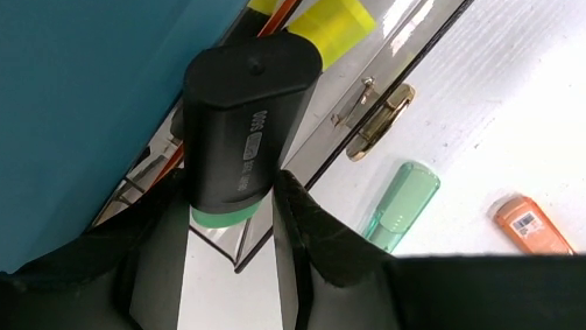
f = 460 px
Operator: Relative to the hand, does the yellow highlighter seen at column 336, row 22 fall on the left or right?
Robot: Easy: right.
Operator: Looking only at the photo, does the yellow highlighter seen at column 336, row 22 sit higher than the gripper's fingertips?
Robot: Yes.
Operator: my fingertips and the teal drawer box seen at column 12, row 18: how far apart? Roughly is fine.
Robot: 0.08m.
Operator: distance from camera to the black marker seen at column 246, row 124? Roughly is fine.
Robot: Looks like 0.09m.
